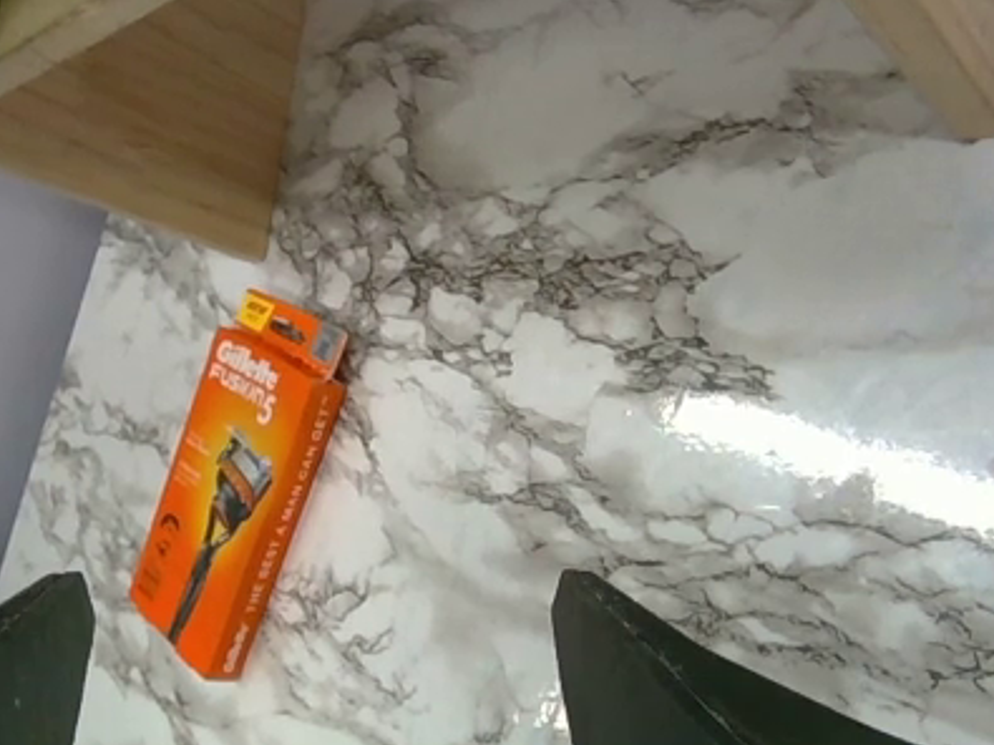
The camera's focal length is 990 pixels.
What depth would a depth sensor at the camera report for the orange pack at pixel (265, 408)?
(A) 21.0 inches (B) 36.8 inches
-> (A) 21.0 inches
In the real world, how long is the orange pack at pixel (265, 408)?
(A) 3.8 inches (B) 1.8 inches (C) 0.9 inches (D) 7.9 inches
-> (D) 7.9 inches
